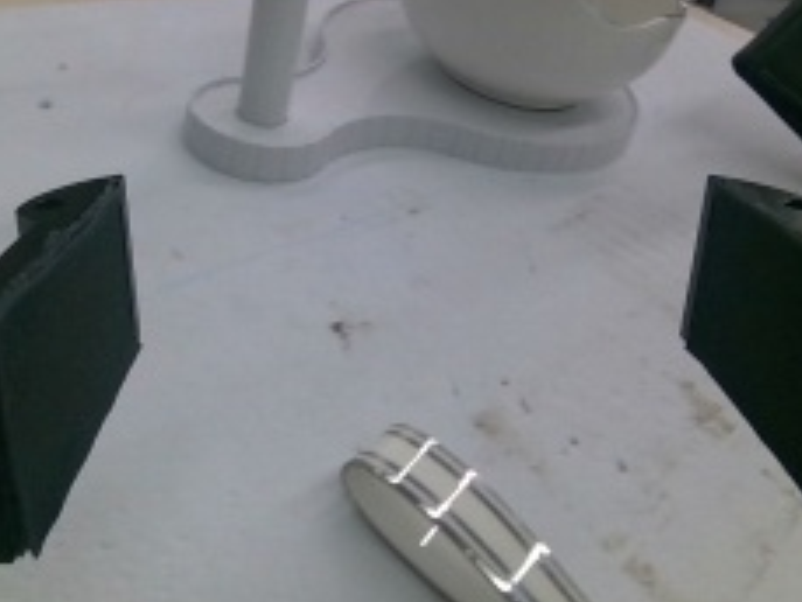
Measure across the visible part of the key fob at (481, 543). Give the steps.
Physical size ~ 2.4 cm
Edges: (436, 589), (513, 512)
Apparent size = sqrt((513 - 436)**2 + (589 - 512)**2) = 109 px
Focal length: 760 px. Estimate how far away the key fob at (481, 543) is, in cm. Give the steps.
Distance = focal length * physical size / apparent size = 760 * 2.4 / 109 = 16.7 cm
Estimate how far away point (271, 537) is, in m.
0.172
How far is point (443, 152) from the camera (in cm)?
33.4
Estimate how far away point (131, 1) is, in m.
0.398
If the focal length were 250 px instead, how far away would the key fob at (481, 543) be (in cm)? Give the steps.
Distance = focal length * physical size / apparent size = 250 * 2.4 / 109 = 5.5 cm
